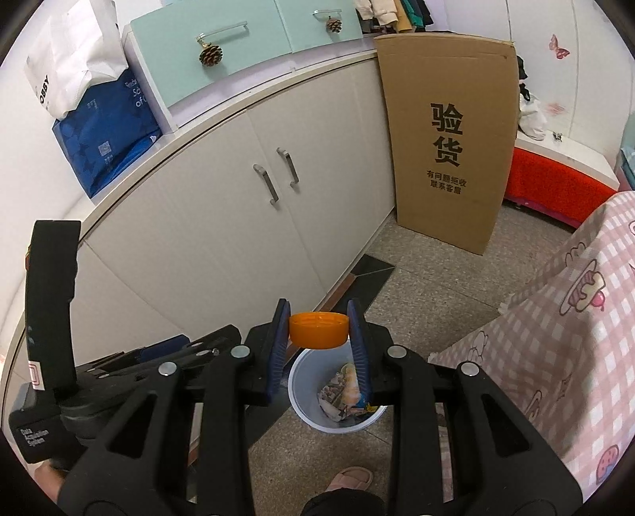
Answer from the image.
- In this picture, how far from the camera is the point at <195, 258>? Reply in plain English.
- The photo places the point at <195, 258> at a depth of 16.9 inches.
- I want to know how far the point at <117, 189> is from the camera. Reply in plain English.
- Relative to the camera, the point at <117, 189> sits at a depth of 10.7 inches.
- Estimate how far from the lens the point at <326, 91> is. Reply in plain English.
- Relative to the camera, the point at <326, 91> sits at a depth of 20.9 inches.
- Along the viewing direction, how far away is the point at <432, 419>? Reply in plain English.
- Seen from the camera, the point at <432, 419> lies at a depth of 1.8 inches.
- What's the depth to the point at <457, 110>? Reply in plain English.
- The distance between the lens and the point at <457, 110> is 21.9 inches.
